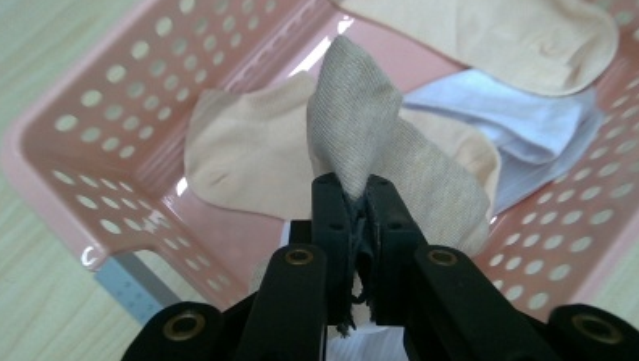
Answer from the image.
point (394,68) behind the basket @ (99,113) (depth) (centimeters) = 6.6
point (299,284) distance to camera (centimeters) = 6.3
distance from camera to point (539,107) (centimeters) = 20.6
